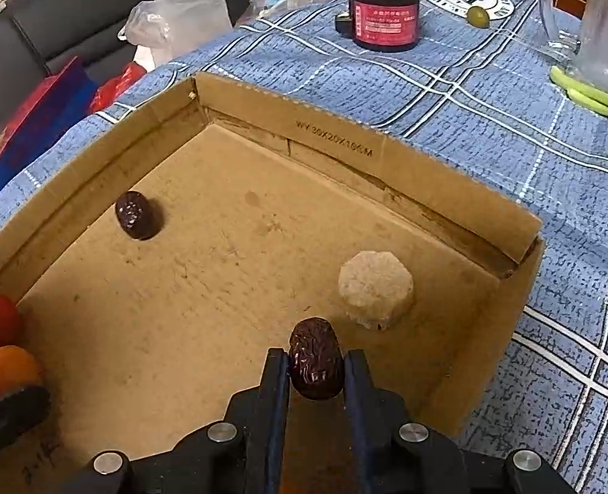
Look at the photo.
The photo places pixel (x=183, y=89) at a depth of 201 millimetres.
Between pixel (x=76, y=208) and pixel (x=352, y=16), the one lying at greater depth is pixel (x=352, y=16).
Pixel (x=199, y=13) lies at roughly 570 millimetres from the camera.
Pixel (x=543, y=92) lies at roughly 228 millimetres from the camera.
Comparing how far pixel (x=116, y=11) and pixel (x=265, y=120) are from the camera, the nearer is pixel (x=265, y=120).
